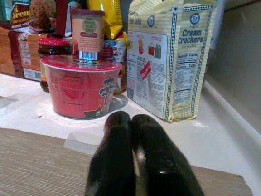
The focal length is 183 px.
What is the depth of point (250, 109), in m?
0.264
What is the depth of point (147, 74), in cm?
32.4
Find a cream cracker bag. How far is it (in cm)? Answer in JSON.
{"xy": [171, 59], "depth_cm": 26.9}
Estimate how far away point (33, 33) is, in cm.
41.7
